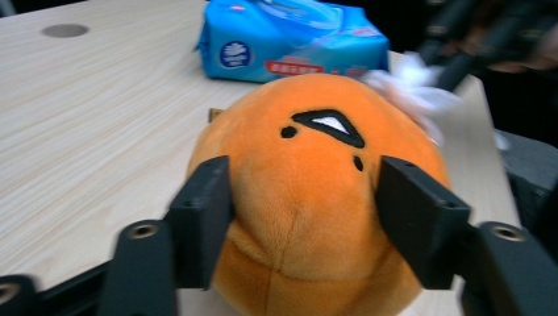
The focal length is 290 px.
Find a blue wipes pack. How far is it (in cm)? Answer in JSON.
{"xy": [270, 40], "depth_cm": 28.1}
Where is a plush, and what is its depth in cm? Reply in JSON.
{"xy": [312, 262], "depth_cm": 8.2}
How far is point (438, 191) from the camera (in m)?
0.072
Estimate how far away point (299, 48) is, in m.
0.285
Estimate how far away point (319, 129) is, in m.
0.095
